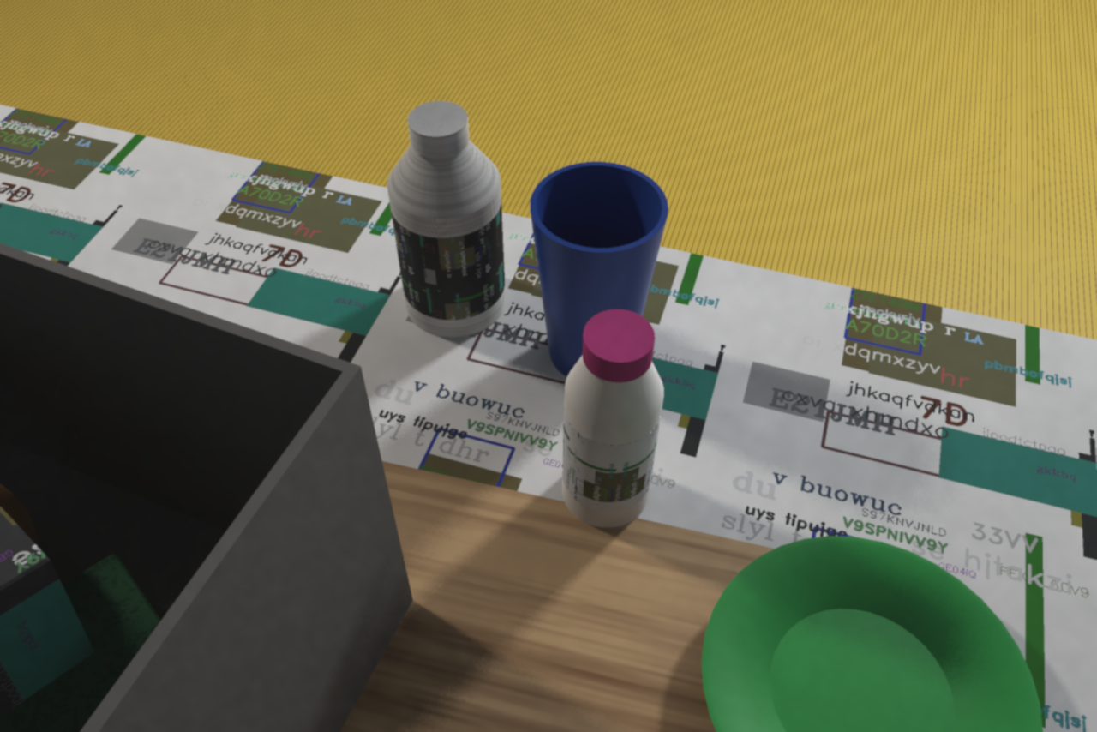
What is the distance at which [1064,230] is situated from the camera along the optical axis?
1527 millimetres

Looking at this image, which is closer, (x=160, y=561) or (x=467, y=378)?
(x=160, y=561)

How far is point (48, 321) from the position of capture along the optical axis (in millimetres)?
385

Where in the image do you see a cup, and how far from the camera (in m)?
(587,273), 0.465 m

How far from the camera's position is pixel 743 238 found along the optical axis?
151.1 cm

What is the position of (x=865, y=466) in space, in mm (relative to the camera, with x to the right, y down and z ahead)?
(166, 53, 506)

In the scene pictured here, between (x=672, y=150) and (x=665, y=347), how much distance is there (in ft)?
3.811

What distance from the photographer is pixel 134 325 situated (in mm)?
358

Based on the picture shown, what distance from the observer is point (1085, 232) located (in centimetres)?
152.3

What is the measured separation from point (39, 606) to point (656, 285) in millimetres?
391

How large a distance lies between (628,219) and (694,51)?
146.1 cm

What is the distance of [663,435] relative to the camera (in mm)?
519

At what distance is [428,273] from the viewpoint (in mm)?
526

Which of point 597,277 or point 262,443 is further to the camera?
point 597,277

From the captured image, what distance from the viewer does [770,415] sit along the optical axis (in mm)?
528

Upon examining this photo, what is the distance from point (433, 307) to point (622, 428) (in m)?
0.172

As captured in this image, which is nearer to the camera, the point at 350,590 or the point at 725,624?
the point at 350,590

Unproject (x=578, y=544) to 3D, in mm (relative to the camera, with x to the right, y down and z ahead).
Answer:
(14, 88, 474)
